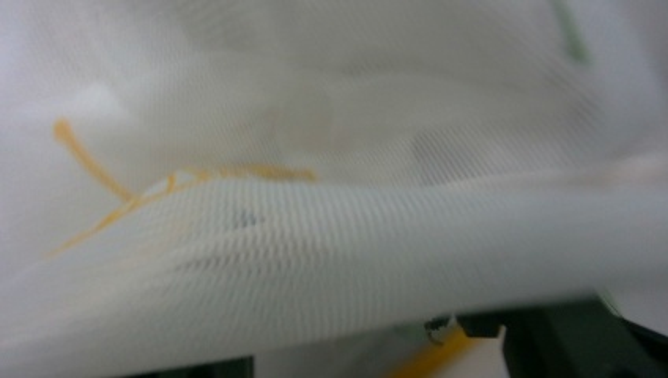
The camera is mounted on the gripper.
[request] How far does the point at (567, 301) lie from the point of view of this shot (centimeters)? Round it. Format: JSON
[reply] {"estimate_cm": 6}
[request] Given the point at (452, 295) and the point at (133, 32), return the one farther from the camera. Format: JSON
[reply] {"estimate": "point at (133, 32)"}
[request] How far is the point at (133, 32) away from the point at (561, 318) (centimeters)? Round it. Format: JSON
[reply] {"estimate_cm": 23}
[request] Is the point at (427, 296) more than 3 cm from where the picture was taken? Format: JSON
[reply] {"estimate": true}
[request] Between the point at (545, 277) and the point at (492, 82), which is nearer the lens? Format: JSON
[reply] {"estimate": "point at (545, 277)"}
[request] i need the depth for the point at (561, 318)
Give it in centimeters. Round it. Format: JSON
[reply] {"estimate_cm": 6}
